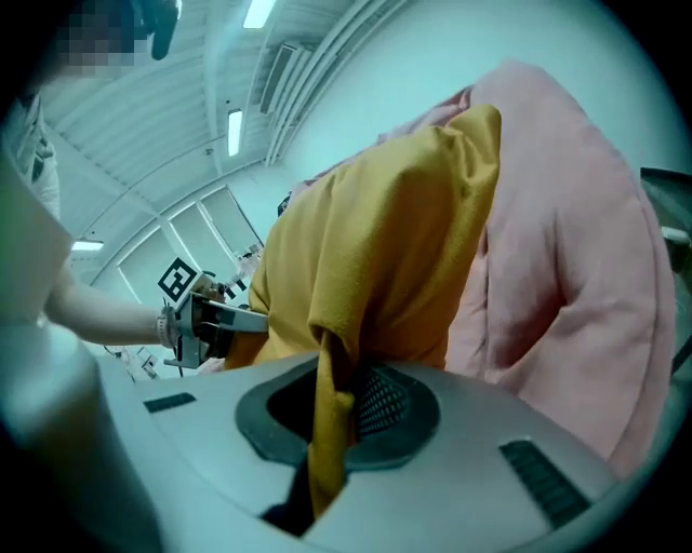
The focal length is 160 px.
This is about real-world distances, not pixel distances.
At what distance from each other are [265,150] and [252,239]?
225.0 cm

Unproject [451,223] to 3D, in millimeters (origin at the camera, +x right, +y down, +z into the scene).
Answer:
(64, -28, 86)

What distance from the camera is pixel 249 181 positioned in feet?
11.391

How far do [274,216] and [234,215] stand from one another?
1.007m

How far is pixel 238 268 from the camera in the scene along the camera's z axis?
3.609m

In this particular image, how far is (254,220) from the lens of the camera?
3686mm

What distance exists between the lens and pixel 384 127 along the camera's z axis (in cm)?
165.9

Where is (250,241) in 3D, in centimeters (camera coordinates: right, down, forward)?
(-235.6, -72.2, 371.8)

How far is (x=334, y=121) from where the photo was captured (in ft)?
6.745

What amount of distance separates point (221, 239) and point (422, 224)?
14.773ft

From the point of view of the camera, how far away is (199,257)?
310.8cm

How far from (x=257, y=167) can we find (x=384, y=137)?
4.638m

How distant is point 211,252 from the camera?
3.264 metres

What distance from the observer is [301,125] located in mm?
2545

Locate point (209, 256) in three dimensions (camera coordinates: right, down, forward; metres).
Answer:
(-3.237, -0.329, 3.243)

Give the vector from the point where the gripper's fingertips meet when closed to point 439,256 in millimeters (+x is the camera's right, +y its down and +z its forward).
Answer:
(64, -61, -17)

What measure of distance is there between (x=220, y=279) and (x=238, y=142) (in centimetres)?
302.0

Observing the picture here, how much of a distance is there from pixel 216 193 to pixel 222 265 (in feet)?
5.790

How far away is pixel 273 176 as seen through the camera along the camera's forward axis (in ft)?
12.270
